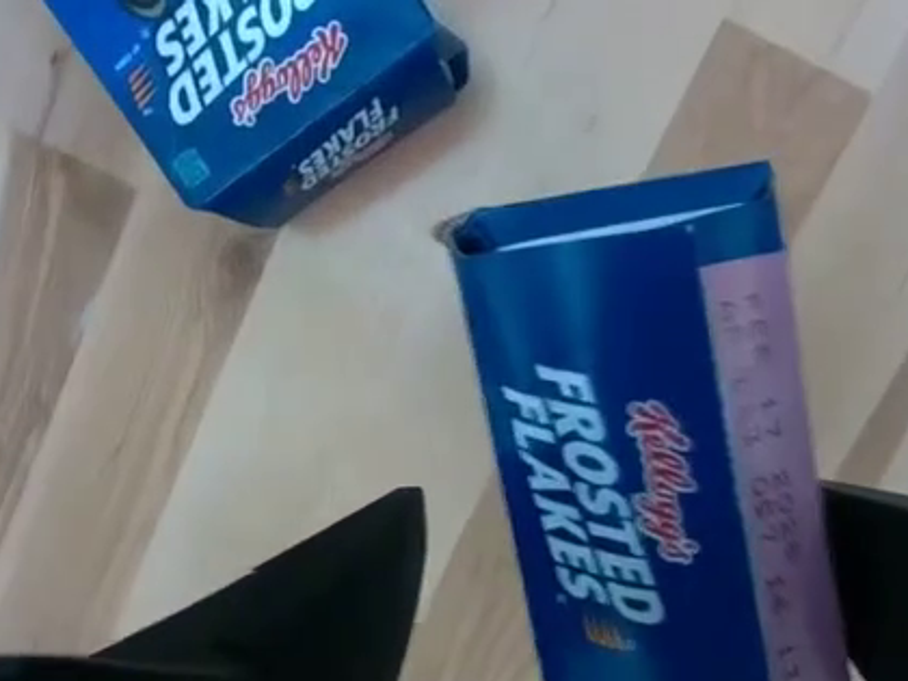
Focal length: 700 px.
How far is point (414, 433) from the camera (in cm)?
21.2
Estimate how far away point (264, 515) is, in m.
0.219
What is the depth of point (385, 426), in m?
0.212
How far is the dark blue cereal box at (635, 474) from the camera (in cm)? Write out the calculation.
True size ≈ 3.6 cm
Edges: (506, 495), (809, 446)
Size in pixels = sqrt((809 - 506)^2 + (495 - 446)^2) = 307 px
Depth = focal length * true size / size in pixels = 700 * 3.6 / 307 = 8.2 cm
